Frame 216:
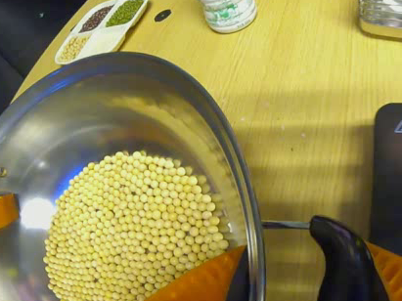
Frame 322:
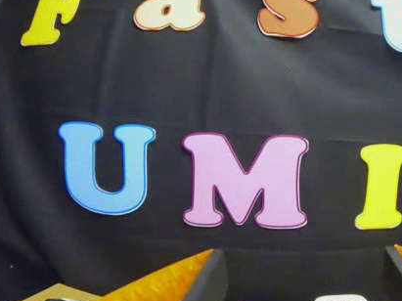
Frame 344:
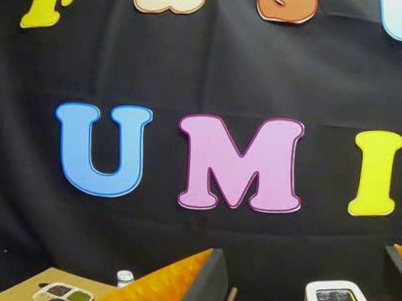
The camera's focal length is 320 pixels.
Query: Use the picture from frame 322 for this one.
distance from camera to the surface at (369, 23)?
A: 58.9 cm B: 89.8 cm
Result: B
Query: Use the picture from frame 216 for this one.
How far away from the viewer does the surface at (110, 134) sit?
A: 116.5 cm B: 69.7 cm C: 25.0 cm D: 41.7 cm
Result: C
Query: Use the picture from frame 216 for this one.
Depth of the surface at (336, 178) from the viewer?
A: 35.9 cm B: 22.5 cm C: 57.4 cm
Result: B
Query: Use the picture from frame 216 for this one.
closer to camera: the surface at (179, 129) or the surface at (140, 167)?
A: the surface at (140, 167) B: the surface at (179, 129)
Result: B
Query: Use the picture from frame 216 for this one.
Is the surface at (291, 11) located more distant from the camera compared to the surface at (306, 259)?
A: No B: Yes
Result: B
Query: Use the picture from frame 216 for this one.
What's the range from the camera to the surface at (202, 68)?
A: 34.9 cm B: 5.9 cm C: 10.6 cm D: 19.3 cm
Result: A
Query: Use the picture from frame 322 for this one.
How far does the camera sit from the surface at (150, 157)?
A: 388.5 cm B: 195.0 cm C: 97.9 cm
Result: C
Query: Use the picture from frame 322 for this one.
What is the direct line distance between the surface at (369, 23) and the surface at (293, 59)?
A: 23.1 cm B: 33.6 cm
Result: B
